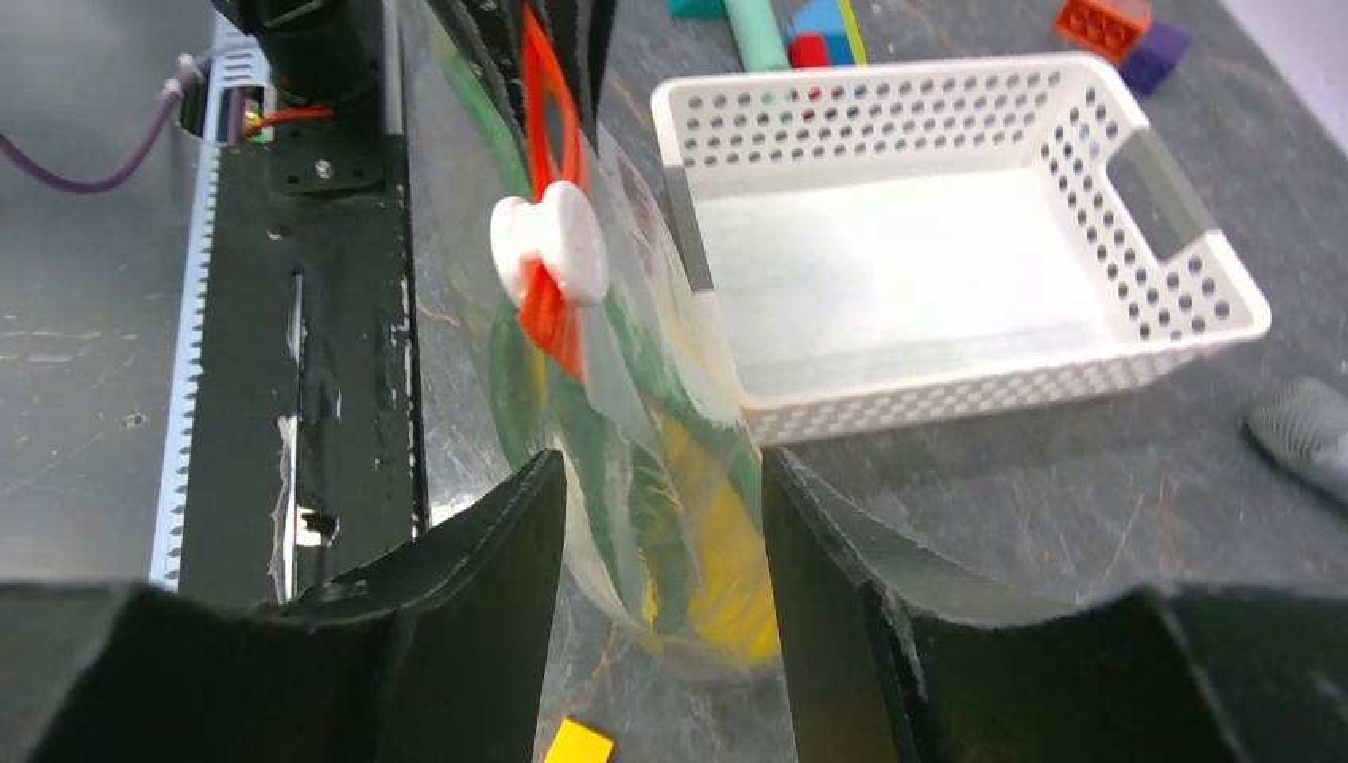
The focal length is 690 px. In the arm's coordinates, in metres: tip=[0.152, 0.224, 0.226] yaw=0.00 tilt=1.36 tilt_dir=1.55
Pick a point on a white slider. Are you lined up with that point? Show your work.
White slider: at (549, 250)
Where the gripper would land if it went straight down: (631, 613)
Gap right in the image ≈ -0.022 m
Gap up in the image ≈ 0.016 m
Image right, in the arm's axes = (cos(yaw), sin(yaw)) = (cos(0.00), sin(0.00)) = (1.000, 0.000)
Image up, in the arm's axes = (-sin(yaw), cos(yaw)) = (0.000, 1.000)
Move = gap right · image right + gap up · image up = -0.022 · (1.000, 0.000) + 0.016 · (0.000, 1.000) = (-0.022, 0.016) m
Goal = tip + move = (0.152, 0.224) + (-0.022, 0.016) = (0.130, 0.240) m
Length of the move = √((-0.022)² + 0.016²) = 0.027 m
Lined up (within 0.02 m)? 0.027 ≥ 0.02, so no
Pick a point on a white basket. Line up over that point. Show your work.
White basket: at (986, 382)
Where the gripper would land if it went straight down: (631, 613)
Gap right in the image ≈ 0.170 m
Gap up in the image ≈ 0.101 m
Image right, in the arm's axes = (cos(yaw), sin(yaw)) = (cos(0.00), sin(0.00)) = (1.000, 0.000)
Image up, in the arm's axes = (-sin(yaw), cos(yaw)) = (0.000, 1.000)
Move = gap right · image right + gap up · image up = 0.170 · (1.000, 0.000) + 0.101 · (0.000, 1.000) = (0.170, 0.101) m
Goal = tip + move = (0.152, 0.224) + (0.170, 0.101) = (0.322, 0.325) m
Length of the move = √(0.170² + 0.101²) = 0.198 m
Already lined up (within 0.02 m)? 0.198 ≥ 0.02, so no
